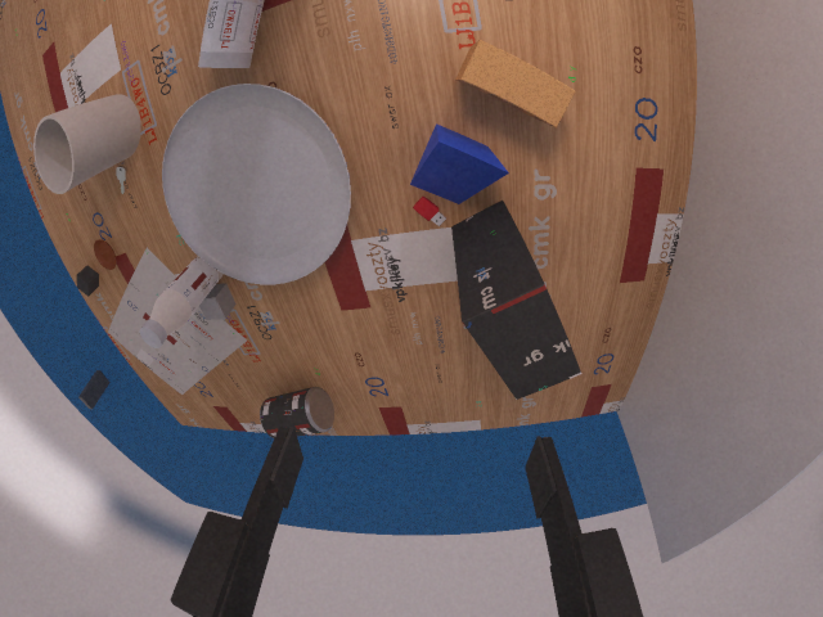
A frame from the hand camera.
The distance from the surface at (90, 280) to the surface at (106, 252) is 70 mm.
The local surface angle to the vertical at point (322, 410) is 0 deg.
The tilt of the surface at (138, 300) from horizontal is 0 deg.
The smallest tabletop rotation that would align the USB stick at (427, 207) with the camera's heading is 54 deg.
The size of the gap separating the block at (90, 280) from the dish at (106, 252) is 40 mm.
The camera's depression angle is 52 deg.
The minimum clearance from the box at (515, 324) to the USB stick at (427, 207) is 12 mm.
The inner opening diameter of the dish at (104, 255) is 53 mm.
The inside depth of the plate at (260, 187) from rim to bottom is 18 mm.
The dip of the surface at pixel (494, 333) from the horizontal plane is 0 deg.
